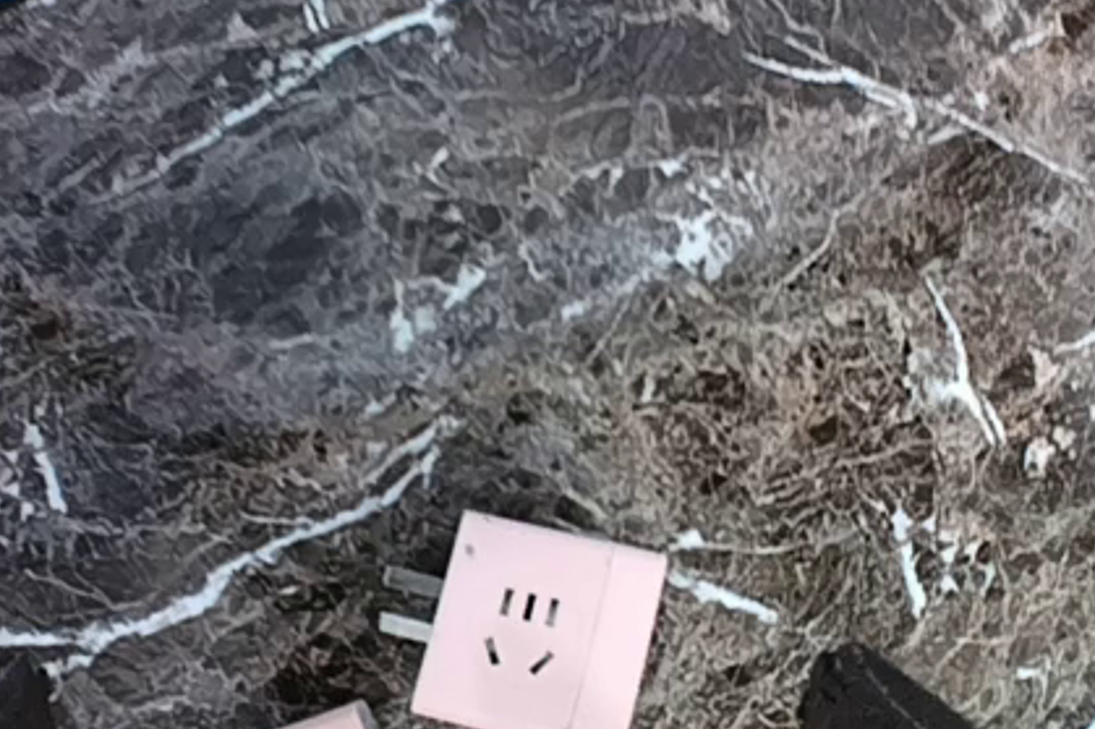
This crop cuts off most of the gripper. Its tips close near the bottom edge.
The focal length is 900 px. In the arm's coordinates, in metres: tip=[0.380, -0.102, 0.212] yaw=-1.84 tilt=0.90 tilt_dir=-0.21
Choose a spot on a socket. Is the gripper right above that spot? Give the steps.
Socket: pixel (544, 615)
Going straight down, the gripper lands at: (481, 690)
Offset right in the image ≈ 0.018 m
Offset up in the image ≈ 0.021 m
Image right, in the arm's axes = (cos(yaw), sin(yaw)) = (cos(-1.84), sin(-1.84)) = (-0.266, -0.964)
Image up, in the arm's axes = (-sin(yaw), cos(yaw)) = (0.964, -0.266)
Move = offset right × image right + offset up × image up = 0.018 × (-0.266, -0.964) + 0.021 × (0.964, -0.266) = (0.015, -0.023) m
Goal = tip + move = (0.380, -0.102) + (0.015, -0.023) = (0.395, -0.125) m
Length of the move = √(0.015² + (-0.023)²) = 0.027 m
Lined up (within 0.02 m)? 0.027 ≥ 0.02, so no
